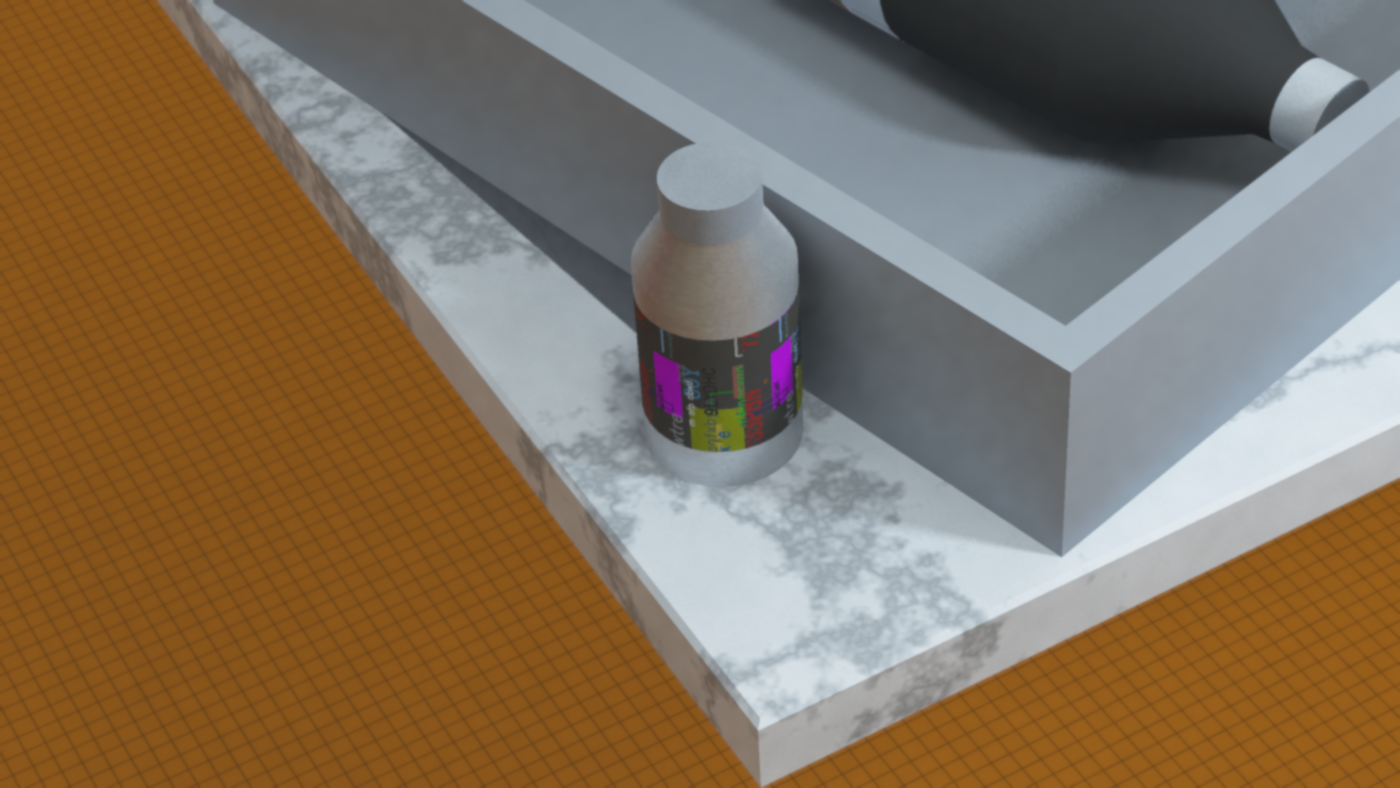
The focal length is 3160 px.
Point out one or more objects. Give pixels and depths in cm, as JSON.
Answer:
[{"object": "bottle", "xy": [717, 322], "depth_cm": 90.6}]

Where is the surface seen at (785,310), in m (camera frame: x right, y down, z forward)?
(0.025, -0.024, 0.917)

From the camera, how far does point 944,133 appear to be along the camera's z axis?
3.486ft

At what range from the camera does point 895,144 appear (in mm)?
1060

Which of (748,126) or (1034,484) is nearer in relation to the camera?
(1034,484)

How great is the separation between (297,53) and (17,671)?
3.283 feet

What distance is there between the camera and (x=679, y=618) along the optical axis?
0.916m

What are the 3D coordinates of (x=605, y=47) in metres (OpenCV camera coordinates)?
(-0.033, -0.121, 1.105)

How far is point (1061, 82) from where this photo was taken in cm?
100.8

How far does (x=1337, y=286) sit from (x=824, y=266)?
0.164 m

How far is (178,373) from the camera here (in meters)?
2.213

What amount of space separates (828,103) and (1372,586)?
3.419 feet

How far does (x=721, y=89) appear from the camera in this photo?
3.560 ft

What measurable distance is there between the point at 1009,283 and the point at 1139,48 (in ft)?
0.277

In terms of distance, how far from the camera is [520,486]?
6.950ft

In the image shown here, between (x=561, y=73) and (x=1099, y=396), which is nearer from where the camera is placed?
(x=1099, y=396)

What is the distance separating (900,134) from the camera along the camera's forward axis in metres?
1.063

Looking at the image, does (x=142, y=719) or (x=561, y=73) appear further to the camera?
(x=142, y=719)
